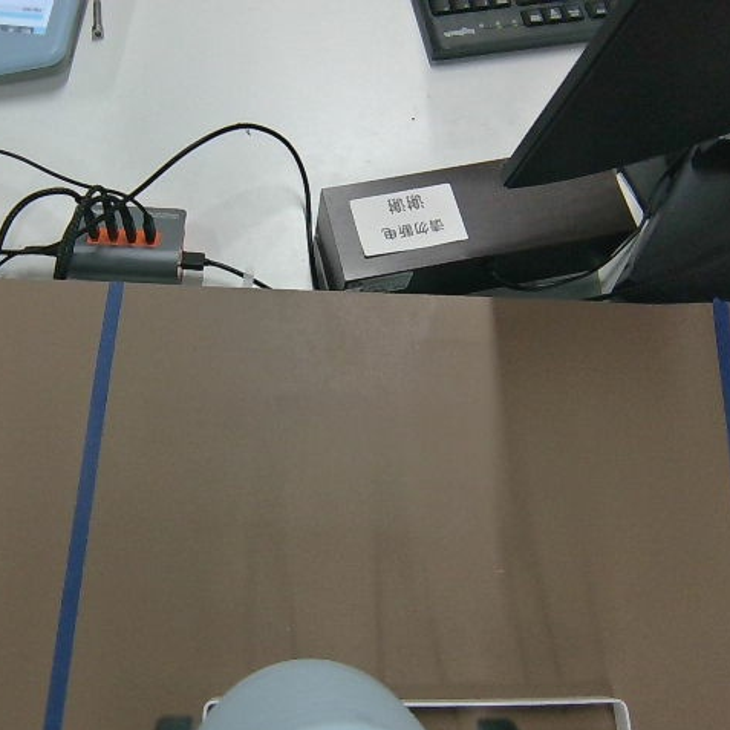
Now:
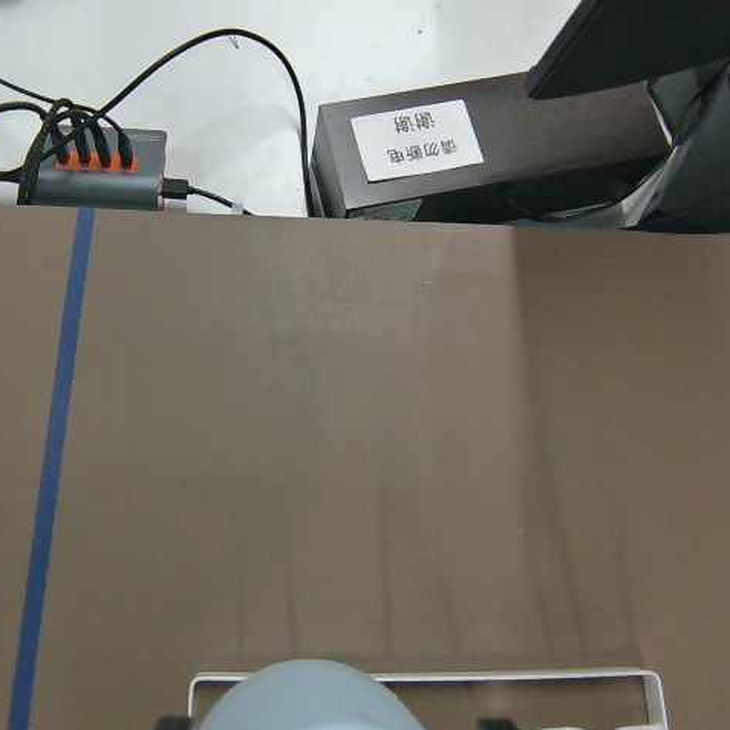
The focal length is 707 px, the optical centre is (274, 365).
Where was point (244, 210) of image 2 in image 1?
[254, 279]
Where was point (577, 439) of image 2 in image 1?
[551, 488]
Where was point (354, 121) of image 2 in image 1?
[352, 203]
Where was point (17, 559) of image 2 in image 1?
[52, 593]
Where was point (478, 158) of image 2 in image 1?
[463, 235]
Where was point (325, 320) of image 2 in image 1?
[325, 381]
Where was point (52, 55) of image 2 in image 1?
[85, 142]
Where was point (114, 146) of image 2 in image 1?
[139, 223]
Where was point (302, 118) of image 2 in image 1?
[307, 197]
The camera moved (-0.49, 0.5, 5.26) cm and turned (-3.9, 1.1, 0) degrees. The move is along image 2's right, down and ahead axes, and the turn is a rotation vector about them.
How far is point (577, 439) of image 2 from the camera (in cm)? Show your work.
Same point in image 1: (551, 488)
Lens distortion: small
With the camera's turn undone = (551, 488) rotated by (3.9, -1.1, 0) degrees = (533, 438)
Disparity in x = 533 - 577 = -44 px
Pixels from centre = 533 - 274 = 259 px
Depth = (focal length · move right - pixels from centre · move ahead) / disparity = (707 · (-0.49) - 259 · 5.26) / (-44) = (-346.43 - 1362.34) / (-44) = -1708.77 / (-44) = 38.8 cm
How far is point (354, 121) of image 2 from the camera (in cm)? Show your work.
Same point in image 1: (352, 203)
Lens distortion: small
With the camera's turn undone = (352, 203) rotated by (3.9, -1.1, 0) degrees = (340, 152)
Disparity in y = 152 - 121 = 31 px
Pixels from centre = 152 - 365 = -213 px
Depth = (focal length · move down - pixels from centre · move ahead) / disparity = (707 · 0.5 - (-213) · 5.26) / 31 = (353.5 - (-1120.38)) / 31 = 1473.88 / 31 = 47.5 cm
